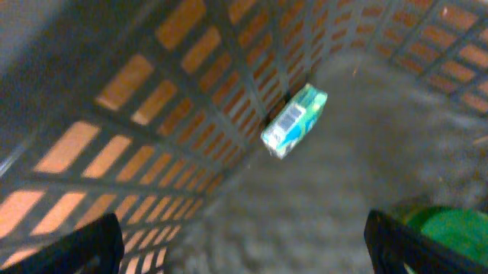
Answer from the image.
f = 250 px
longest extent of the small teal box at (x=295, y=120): 8.0 cm
